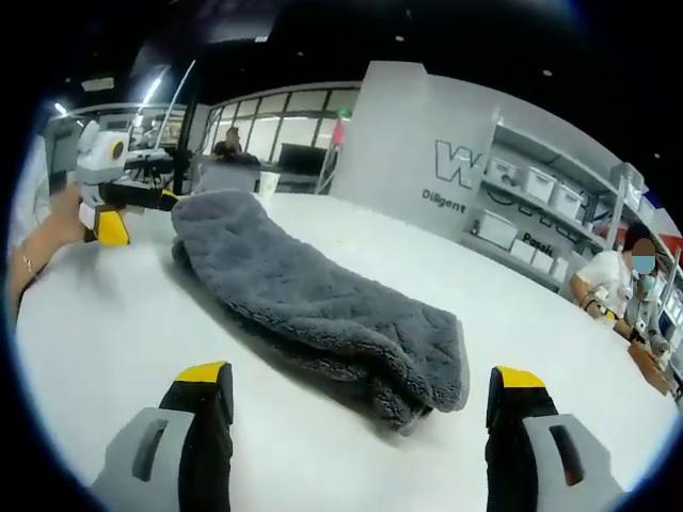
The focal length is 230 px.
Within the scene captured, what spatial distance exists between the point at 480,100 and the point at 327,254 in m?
2.854

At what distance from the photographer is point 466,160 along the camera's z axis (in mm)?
2113

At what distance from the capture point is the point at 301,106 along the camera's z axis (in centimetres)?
335.5

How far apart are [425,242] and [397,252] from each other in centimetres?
22.9

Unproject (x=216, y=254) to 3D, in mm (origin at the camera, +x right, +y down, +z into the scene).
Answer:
(-135, -11, 193)

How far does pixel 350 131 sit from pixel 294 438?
2.932 m

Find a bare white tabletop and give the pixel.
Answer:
[128,341]

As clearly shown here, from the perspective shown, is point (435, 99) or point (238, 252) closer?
point (238, 252)

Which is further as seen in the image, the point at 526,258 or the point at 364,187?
the point at 364,187

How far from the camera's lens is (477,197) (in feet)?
6.996

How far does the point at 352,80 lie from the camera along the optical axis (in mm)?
2701

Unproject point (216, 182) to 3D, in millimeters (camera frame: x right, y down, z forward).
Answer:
(-1562, -939, 2095)

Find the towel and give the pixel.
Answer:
[310,299]

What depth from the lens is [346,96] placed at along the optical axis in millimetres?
2946

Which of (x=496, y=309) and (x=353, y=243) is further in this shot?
(x=353, y=243)

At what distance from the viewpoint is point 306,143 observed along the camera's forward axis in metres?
3.503

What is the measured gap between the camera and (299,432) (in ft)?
0.349

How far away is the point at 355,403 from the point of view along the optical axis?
0.138 m

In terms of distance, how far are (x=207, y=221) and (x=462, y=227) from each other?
193.4 centimetres
